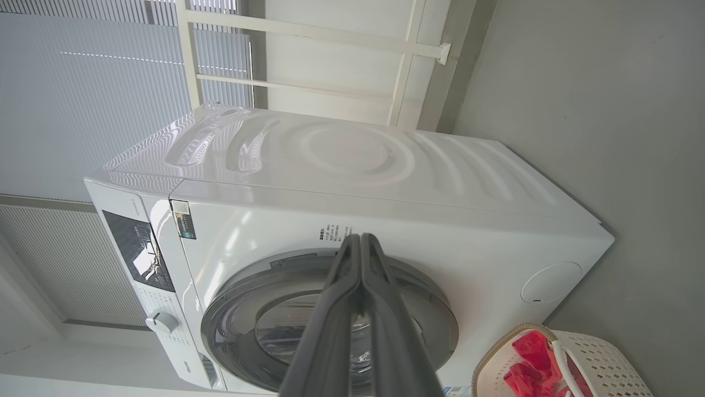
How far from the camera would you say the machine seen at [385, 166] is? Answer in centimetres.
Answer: ~56.0 cm
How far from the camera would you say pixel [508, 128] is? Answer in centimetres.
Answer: ~76.5 cm
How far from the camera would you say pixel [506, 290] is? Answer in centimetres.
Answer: ~47.1 cm
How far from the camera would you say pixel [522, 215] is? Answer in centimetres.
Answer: ~44.9 cm
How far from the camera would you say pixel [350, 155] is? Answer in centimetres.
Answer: ~57.4 cm
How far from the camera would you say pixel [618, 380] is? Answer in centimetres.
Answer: ~34.9 cm
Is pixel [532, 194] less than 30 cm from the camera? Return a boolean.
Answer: False
